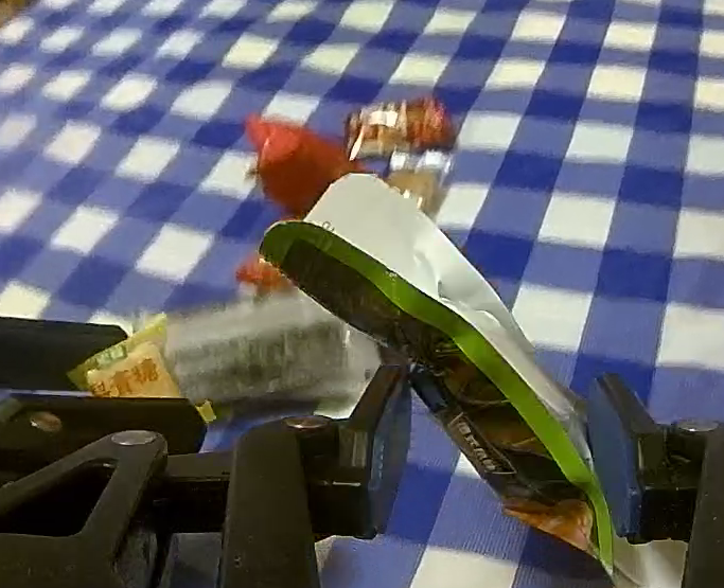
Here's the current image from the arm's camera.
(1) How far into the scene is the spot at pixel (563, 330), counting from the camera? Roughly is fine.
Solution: Roughly 11 inches.
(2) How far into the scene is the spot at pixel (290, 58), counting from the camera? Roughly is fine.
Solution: Roughly 18 inches.
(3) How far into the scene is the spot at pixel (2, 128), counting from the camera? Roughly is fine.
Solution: Roughly 17 inches.
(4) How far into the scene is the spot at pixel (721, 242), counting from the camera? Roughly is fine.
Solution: Roughly 11 inches.
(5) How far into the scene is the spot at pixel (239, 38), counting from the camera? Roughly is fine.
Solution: Roughly 19 inches.
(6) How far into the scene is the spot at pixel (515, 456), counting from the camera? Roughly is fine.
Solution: Roughly 5 inches.
